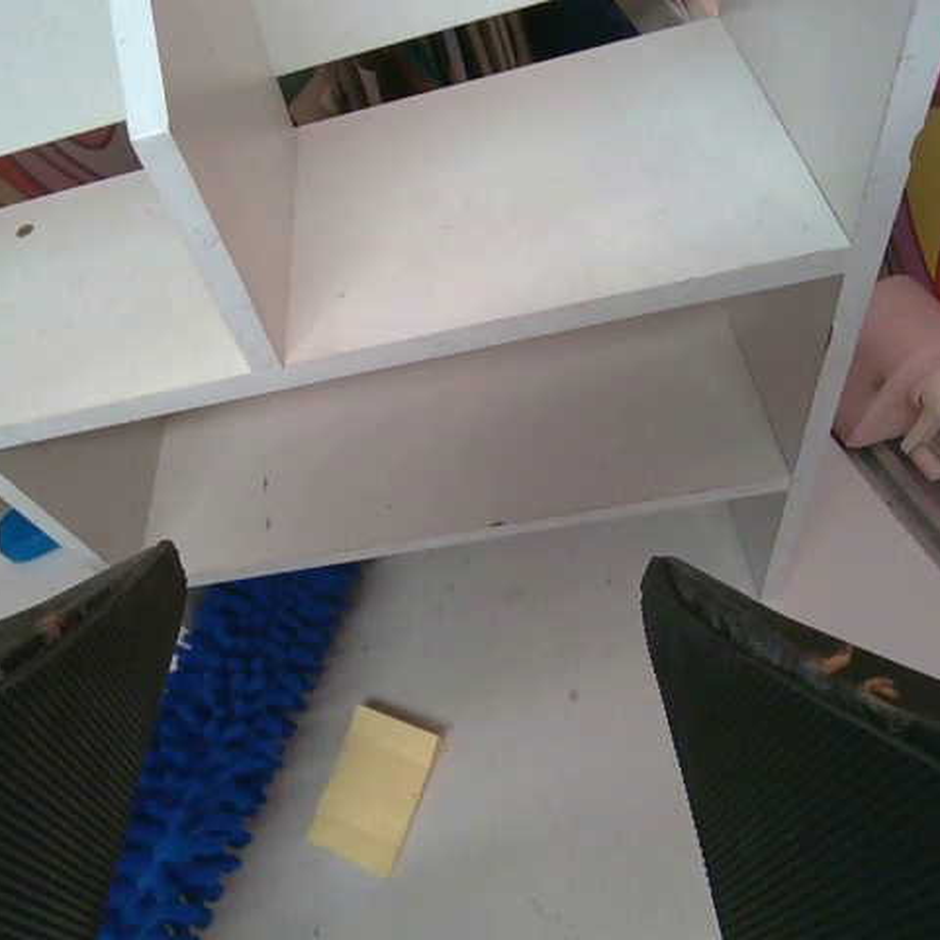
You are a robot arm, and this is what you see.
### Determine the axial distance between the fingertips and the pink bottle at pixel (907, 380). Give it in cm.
The pink bottle at pixel (907, 380) is 23.1 cm ahead.

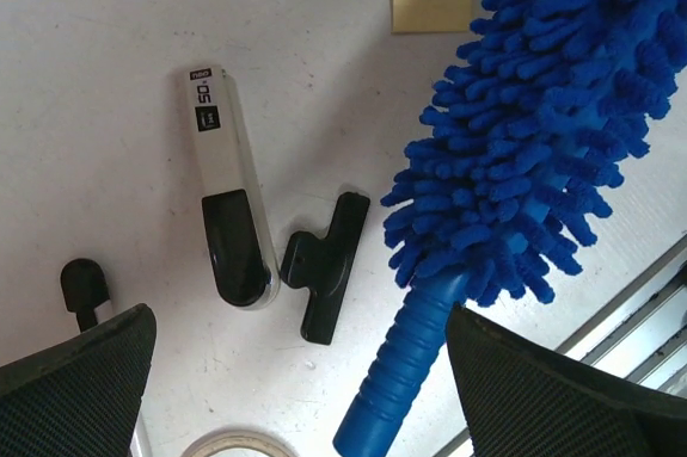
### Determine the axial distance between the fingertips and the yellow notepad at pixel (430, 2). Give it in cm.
The yellow notepad at pixel (430, 2) is 23.8 cm ahead.

